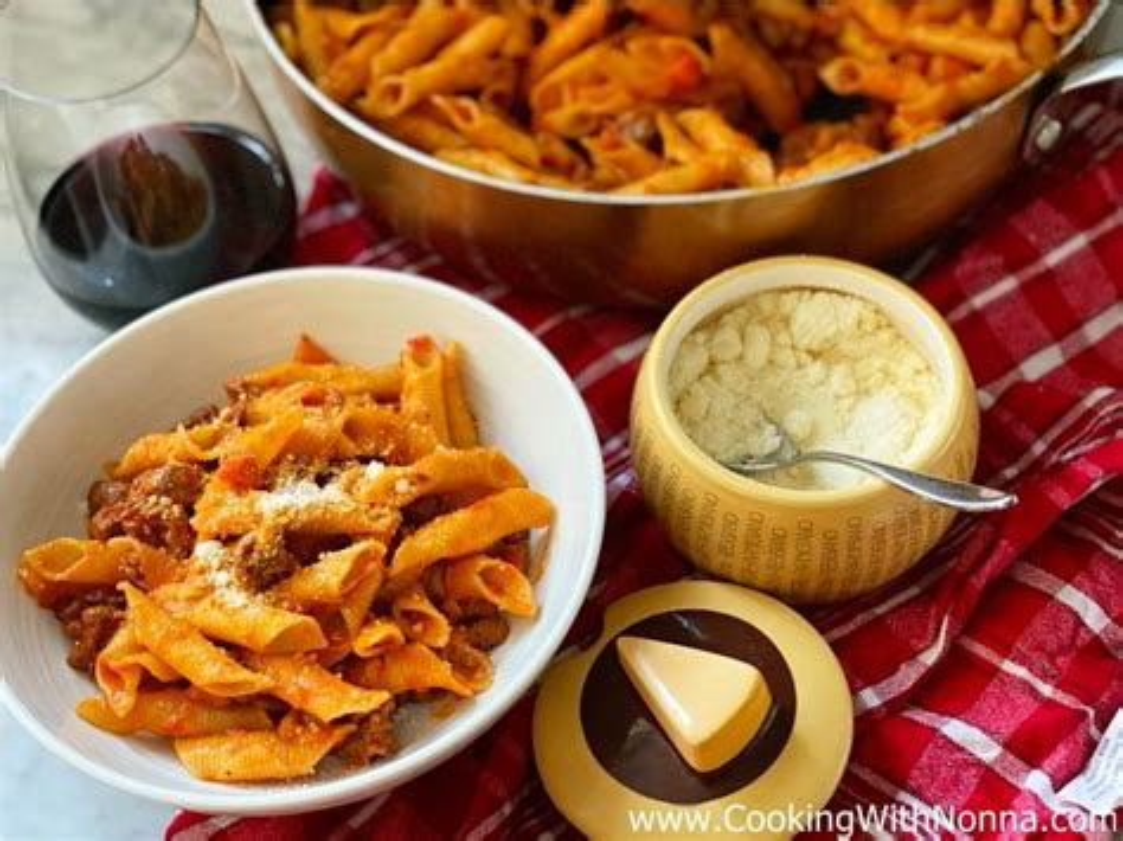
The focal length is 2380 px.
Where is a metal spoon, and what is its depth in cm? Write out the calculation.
Pixel: (884, 472)
Endpoints: (723, 463), (1017, 501)
Apparent size = √((1017 − 723)² + (501 − 463)²) = 296 px
True size ≈ 9.7 cm
Distance = focal length × true size ÷ apparent size = 2380 × 9.7 ÷ 296 = 78.0 cm
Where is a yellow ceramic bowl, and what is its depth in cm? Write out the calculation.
Pixel: (799, 517)
Endpoints: (690, 557), (944, 323)
Apparent size = √((944 − 690)² + (557 − 323)²) = 345 px
True size ≈ 11.6 cm
Distance = focal length × true size ÷ apparent size = 2380 × 11.6 ÷ 345 = 80.0 cm
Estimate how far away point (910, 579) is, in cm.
84.0
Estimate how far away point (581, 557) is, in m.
0.785
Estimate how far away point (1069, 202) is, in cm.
93.0
